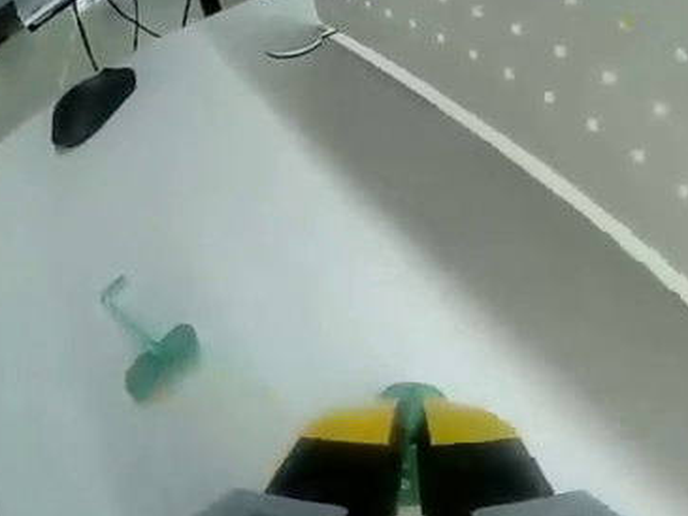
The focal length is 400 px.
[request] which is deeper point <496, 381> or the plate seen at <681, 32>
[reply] Point <496, 381>
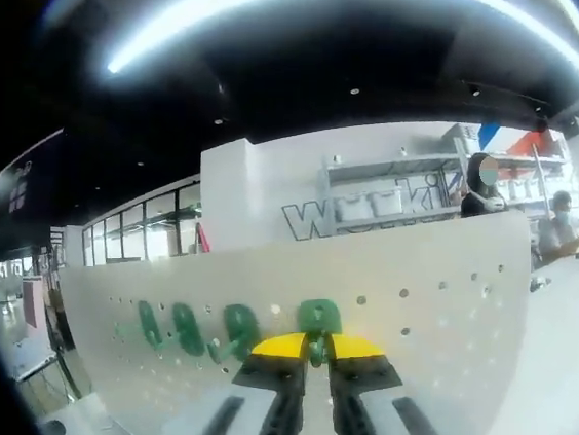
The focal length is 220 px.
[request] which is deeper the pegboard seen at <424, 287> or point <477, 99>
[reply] Point <477, 99>
